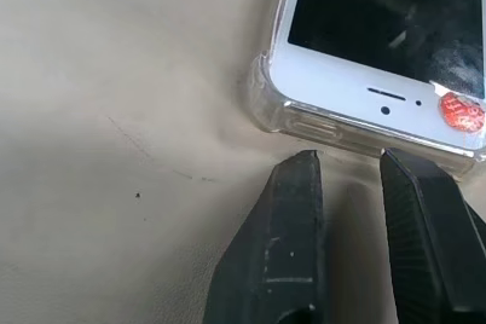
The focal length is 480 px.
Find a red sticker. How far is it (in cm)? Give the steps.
Position in the image: (461, 113)
Opposite edges: (439, 103), (482, 125)
Apparent size = sqrt((482 - 439)^2 + (125 - 103)^2) = 48 px
Real size: about 1.1 cm
Distance = focal length * real size / apparent size = 480 * 1.1 / 48 = 11.0 cm
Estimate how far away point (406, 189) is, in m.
0.083
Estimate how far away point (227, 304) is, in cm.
6.1
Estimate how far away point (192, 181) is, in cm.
9.6
